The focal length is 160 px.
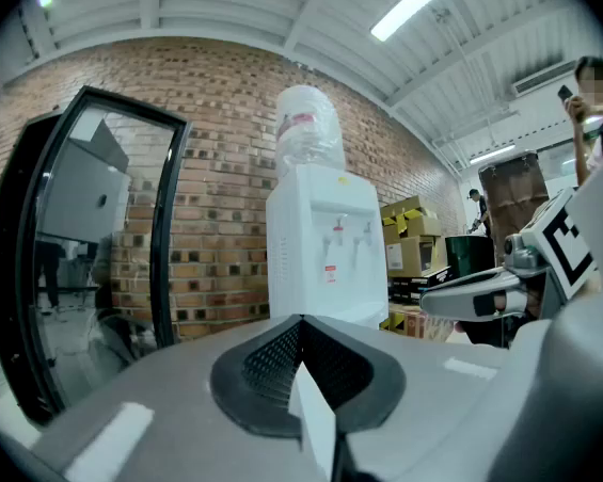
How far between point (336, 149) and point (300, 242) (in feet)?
1.19

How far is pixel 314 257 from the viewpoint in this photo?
0.35m

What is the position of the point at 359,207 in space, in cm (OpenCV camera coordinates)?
(16.3, -9.5, 43.5)

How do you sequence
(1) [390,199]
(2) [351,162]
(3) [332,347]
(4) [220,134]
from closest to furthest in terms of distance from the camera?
(3) [332,347] < (4) [220,134] < (2) [351,162] < (1) [390,199]

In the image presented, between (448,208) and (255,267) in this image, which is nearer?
(255,267)

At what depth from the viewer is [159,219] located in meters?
0.32

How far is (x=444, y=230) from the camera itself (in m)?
1.97

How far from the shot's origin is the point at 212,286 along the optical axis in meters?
0.60

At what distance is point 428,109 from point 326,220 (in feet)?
11.34

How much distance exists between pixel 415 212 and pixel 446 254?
0.54 m

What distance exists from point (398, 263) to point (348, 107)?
1498 mm

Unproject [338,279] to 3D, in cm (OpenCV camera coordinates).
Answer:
(9.8, 10.2, 41.0)

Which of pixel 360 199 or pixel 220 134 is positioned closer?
pixel 360 199

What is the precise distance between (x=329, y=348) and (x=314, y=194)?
0.34m

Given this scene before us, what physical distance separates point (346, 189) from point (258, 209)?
44.9cm

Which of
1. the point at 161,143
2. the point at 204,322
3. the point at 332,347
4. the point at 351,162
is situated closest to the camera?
the point at 332,347

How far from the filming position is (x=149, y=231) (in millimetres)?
301

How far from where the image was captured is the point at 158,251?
30.6 cm

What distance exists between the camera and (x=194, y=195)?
0.61m

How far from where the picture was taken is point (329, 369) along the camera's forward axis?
0.251ft

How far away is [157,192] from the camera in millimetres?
320

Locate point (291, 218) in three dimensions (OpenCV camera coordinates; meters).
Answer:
(-0.023, -0.055, 0.378)

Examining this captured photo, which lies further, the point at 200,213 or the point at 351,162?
the point at 351,162
